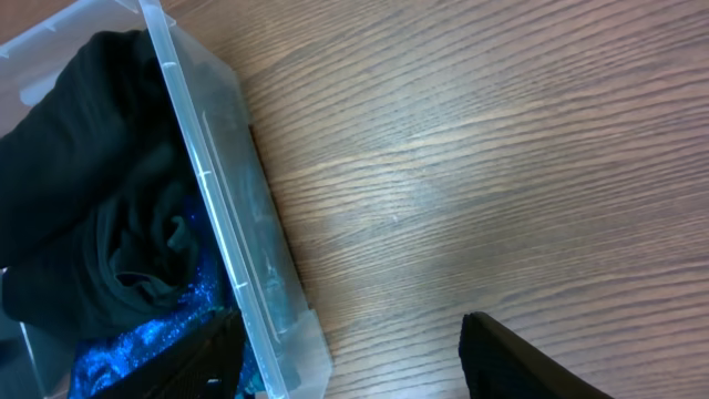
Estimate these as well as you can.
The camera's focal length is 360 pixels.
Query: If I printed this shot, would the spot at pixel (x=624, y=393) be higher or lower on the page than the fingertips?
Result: lower
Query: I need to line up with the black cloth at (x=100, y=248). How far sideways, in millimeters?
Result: left 175
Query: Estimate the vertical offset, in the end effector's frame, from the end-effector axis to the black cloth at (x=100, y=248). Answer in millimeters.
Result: down 64
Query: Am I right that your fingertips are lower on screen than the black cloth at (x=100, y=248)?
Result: yes
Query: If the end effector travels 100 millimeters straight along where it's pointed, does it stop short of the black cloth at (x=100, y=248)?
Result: yes
